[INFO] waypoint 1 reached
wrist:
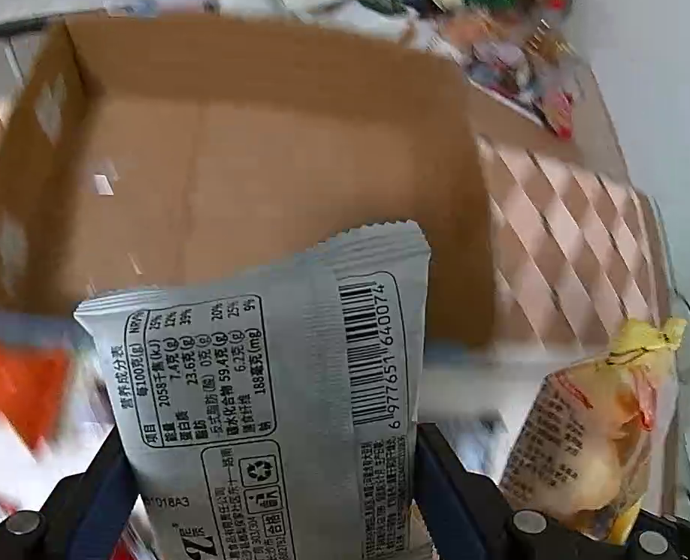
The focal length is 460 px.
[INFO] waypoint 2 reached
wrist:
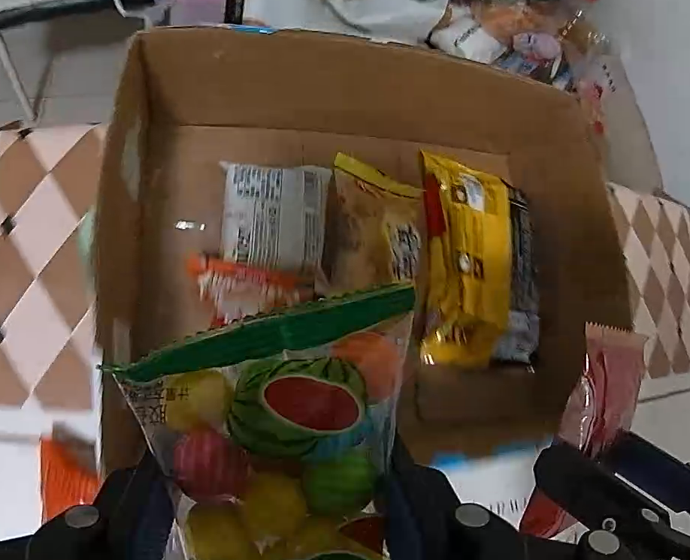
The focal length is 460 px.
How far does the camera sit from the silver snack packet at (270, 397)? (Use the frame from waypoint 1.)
3.8 inches
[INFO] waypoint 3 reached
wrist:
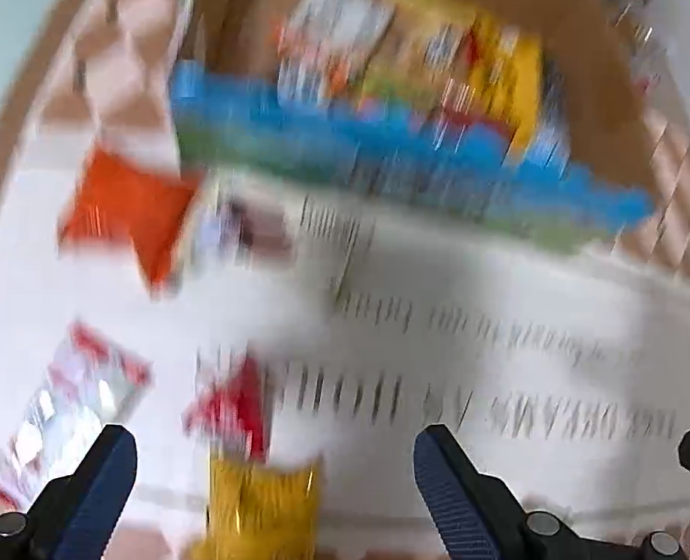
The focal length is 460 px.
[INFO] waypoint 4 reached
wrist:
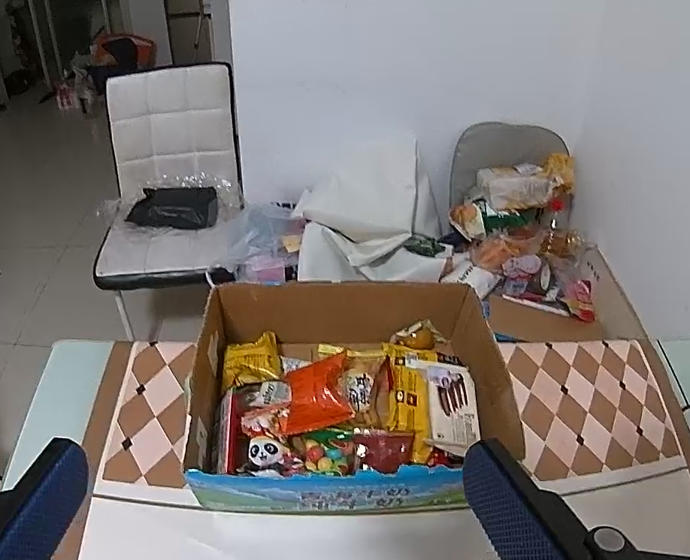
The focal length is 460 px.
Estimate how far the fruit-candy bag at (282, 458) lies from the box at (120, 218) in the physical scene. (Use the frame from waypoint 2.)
7.1 inches
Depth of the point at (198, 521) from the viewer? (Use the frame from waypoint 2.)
3.7 inches
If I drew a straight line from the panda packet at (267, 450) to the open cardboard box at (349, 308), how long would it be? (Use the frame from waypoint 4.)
7.9 inches
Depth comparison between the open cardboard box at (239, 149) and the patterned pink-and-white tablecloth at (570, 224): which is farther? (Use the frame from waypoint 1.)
The patterned pink-and-white tablecloth
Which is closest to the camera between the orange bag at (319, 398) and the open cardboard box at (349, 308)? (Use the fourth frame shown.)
The orange bag
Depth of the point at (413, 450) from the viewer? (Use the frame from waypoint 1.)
4.2 inches
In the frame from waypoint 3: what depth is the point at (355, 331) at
12.3 inches
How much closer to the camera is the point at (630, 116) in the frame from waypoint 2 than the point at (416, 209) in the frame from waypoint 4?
12.6 inches
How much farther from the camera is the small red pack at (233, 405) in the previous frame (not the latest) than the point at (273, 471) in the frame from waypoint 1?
7.1 inches
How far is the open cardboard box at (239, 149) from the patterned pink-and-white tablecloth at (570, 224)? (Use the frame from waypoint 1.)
14.9 inches
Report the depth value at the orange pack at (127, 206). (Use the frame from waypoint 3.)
10.8 inches
